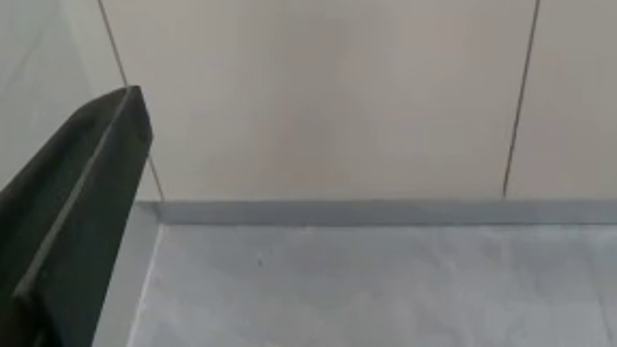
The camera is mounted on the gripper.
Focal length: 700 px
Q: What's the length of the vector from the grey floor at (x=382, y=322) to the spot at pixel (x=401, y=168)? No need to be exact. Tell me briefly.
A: My estimate is 18 cm.
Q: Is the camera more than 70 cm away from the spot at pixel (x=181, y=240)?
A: yes
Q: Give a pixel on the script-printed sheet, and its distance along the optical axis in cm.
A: I don't see the script-printed sheet anywhere in the frame.
